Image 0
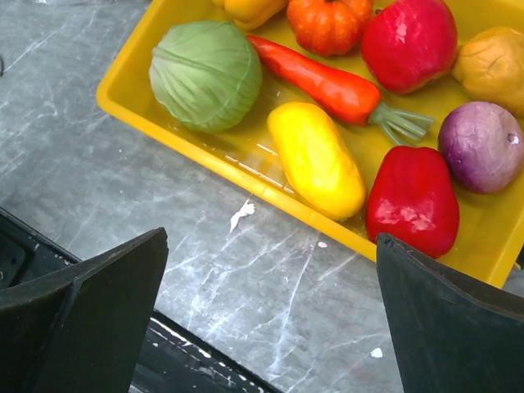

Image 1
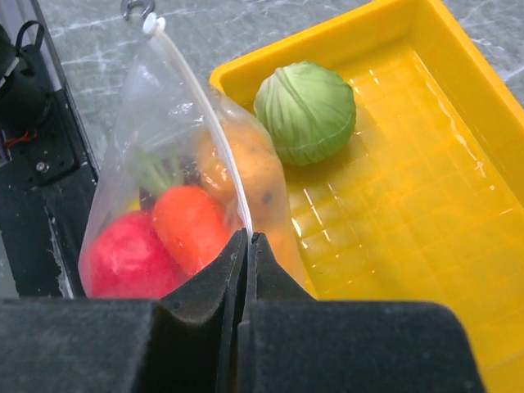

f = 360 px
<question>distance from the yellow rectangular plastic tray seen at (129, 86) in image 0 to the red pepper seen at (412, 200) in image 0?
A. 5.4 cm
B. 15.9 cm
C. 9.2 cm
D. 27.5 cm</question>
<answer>D.</answer>
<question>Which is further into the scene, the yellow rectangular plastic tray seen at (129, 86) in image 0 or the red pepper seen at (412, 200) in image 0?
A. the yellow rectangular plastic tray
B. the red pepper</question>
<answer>A.</answer>
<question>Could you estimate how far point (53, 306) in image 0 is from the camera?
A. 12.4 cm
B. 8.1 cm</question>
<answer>B.</answer>
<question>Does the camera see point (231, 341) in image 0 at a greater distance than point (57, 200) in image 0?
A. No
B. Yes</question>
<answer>A.</answer>
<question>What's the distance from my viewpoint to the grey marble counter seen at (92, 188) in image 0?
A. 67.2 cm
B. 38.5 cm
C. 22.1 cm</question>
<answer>B.</answer>
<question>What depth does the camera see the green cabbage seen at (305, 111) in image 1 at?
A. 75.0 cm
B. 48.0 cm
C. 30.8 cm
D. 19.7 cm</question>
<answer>C.</answer>
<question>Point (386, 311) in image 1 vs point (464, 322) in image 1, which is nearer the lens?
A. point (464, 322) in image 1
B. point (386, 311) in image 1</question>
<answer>B.</answer>
